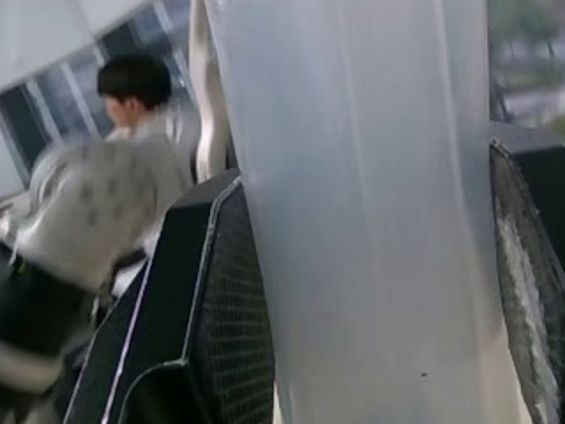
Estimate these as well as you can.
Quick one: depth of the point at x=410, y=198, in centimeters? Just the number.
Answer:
8.3
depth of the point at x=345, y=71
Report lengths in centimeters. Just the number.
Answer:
7.8
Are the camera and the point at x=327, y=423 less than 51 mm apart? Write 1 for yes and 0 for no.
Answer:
0
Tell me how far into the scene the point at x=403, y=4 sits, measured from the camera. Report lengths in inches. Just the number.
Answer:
3.0
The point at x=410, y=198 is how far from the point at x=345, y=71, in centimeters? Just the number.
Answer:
1.7
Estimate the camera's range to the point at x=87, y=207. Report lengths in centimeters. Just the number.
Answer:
30.4
